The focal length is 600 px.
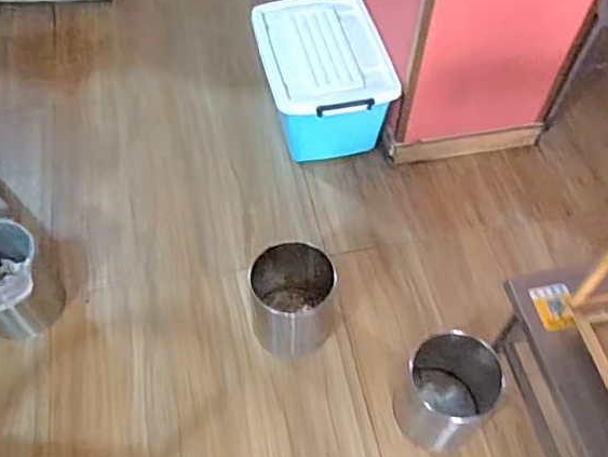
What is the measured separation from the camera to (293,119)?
173.5 cm

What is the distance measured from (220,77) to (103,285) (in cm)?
83.4

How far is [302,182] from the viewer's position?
6.010 feet

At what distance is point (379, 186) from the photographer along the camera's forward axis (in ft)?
5.964

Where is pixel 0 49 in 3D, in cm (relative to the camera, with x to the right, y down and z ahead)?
(-100.1, -58.7, 204.6)

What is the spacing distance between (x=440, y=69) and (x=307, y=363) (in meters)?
0.999

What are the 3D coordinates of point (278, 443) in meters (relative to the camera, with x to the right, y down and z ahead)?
(-0.062, 0.512, 1.390)

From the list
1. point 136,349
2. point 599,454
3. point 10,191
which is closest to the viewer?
point 599,454

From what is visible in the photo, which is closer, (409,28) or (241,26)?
(409,28)

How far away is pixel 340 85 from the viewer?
5.480 ft

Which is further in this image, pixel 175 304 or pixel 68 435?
pixel 175 304

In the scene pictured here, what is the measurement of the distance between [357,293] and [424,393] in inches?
12.64

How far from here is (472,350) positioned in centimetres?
134.4

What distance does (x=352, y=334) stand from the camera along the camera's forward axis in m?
1.558

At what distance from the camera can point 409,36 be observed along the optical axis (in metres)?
1.573

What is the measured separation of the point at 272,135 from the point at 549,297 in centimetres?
108.5

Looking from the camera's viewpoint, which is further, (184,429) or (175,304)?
(175,304)

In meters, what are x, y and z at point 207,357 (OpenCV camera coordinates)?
(-0.245, 0.329, 1.510)

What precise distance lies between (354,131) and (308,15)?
0.366m

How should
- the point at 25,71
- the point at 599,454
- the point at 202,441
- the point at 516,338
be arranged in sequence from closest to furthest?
the point at 599,454 < the point at 516,338 < the point at 202,441 < the point at 25,71

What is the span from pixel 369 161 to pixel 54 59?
1.104 meters

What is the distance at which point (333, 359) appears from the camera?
1520 millimetres

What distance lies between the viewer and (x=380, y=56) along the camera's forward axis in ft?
5.640
